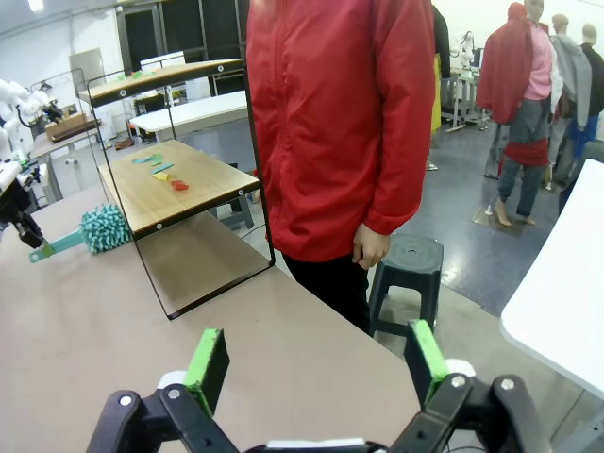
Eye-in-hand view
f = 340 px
What's the z-distance of the black stool at (406,260) from the camera in millimeters? No need to be exact. Answer in a sentence.

The distance from the camera to the black stool at (406,260) comes out to 1292mm.

the shelf at (179,184) or the surface at (490,136) nearer to camera
Answer in a sentence.

Between the shelf at (179,184) and the surface at (490,136), the one more in the foreground is the shelf at (179,184).

Can you tell how far the duster at (102,228) is from the camera in millimeters? No need to be exact. Answer in a sentence.

Looking through the camera, the duster at (102,228) is about 649mm away.

distance from camera to the surface at (499,314) in millimeters? No need to be exact. Answer in a sentence.

The distance between the lens and the surface at (499,314) is 1466mm.

What margin of depth does the surface at (472,14) have over the surface at (434,202) in millimeters? No need to be exact. Answer in a sentence.

From the viewpoint, the surface at (472,14) is farther than the surface at (434,202) by approximately 984mm.

